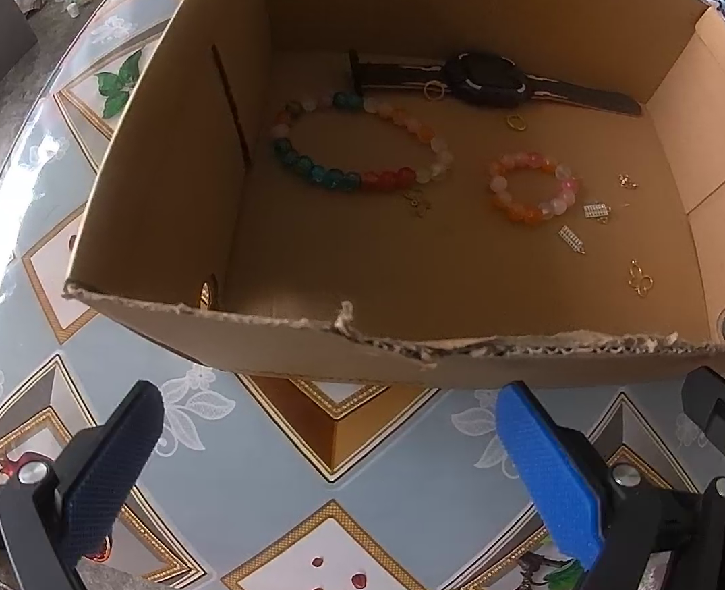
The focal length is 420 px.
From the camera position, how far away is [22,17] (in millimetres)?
807

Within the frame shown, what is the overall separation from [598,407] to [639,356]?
0.119 meters

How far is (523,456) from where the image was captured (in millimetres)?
91

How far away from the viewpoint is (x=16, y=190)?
200 mm

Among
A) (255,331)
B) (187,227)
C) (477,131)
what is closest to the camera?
(255,331)

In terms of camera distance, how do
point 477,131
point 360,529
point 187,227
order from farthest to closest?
1. point 477,131
2. point 360,529
3. point 187,227

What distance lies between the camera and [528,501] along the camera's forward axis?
164 millimetres

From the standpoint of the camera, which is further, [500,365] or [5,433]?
[5,433]

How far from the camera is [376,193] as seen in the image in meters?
0.207

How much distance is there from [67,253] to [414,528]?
226 millimetres

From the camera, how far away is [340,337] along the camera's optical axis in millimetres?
73

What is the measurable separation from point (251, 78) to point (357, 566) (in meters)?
0.240

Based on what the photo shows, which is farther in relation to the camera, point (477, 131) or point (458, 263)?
point (477, 131)

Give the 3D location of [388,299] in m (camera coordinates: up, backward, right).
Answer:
(-0.002, -0.190, 0.012)

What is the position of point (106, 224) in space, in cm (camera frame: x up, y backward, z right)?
(1.7, -8.6, -6.2)

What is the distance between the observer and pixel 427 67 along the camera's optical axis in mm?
233

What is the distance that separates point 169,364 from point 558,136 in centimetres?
25.7

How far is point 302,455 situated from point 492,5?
0.267 meters

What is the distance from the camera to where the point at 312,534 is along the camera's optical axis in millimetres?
156

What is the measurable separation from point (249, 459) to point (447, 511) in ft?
0.294

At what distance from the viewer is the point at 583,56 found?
222mm

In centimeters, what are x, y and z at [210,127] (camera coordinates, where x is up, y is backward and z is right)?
(6.6, -14.7, -5.9)

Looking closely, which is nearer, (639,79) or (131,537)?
(131,537)
